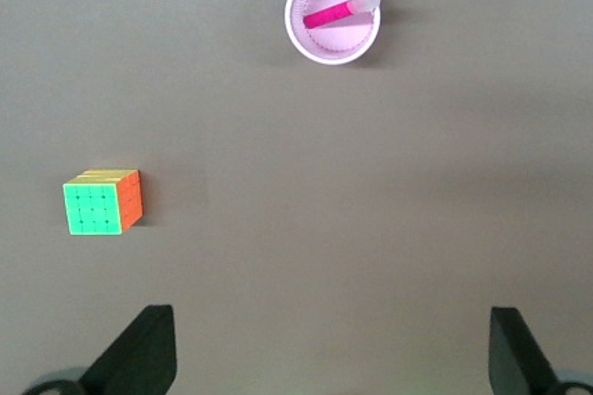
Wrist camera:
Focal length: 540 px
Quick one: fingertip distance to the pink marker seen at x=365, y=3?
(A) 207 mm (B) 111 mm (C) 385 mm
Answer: C
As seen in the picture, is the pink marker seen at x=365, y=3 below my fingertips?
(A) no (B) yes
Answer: A
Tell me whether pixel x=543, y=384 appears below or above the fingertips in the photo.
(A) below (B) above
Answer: A
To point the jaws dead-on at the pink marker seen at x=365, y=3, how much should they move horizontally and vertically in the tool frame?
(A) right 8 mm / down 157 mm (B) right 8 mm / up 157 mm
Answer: B
